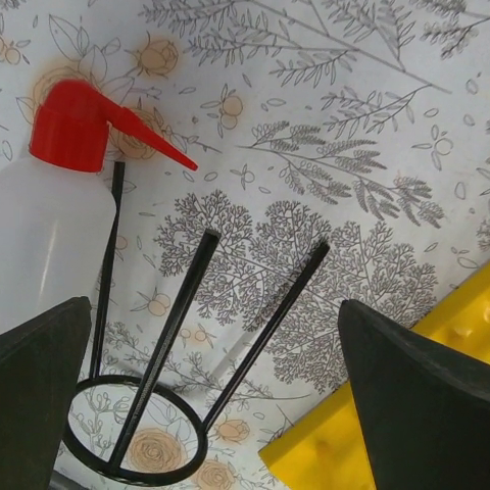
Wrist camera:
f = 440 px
If I wanted my jaws lined up with the red cap, how far would I slide sideways?
A: left: 6.1 centimetres
B: right: 6.1 centimetres
Answer: A
